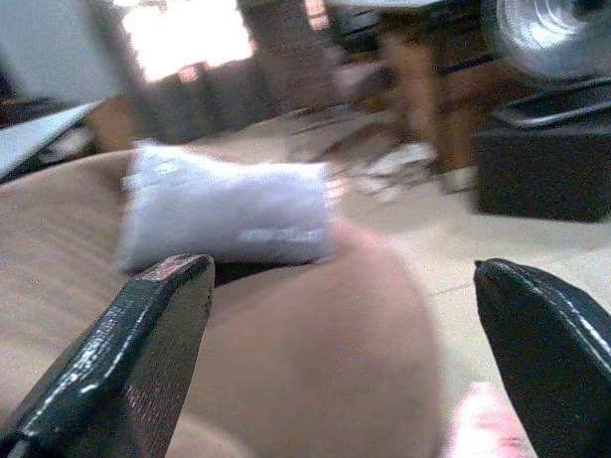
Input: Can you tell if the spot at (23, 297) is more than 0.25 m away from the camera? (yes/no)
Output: Yes.
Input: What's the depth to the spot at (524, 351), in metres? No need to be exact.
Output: I'd estimate 0.08 m.
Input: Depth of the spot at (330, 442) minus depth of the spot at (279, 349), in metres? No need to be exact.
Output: Around -0.12 m, I think.
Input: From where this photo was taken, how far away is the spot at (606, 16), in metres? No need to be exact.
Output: The depth is 1.06 m.
